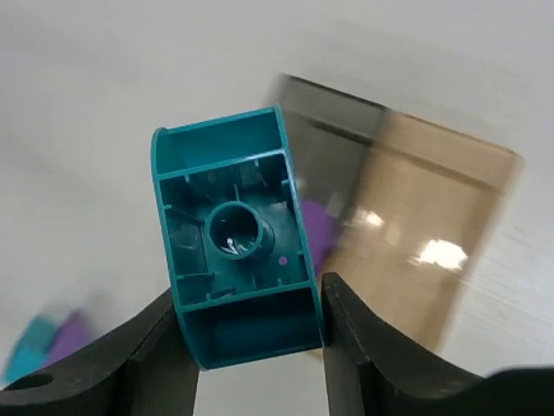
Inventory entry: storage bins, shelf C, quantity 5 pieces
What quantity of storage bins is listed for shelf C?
5 pieces
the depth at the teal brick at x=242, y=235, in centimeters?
approximately 12.9 centimetres
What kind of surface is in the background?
It is a pale, whitish flat surface.
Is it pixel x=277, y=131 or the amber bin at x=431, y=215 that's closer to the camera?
pixel x=277, y=131
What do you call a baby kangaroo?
A joey
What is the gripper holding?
A teal plastic block
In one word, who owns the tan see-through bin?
Unknown
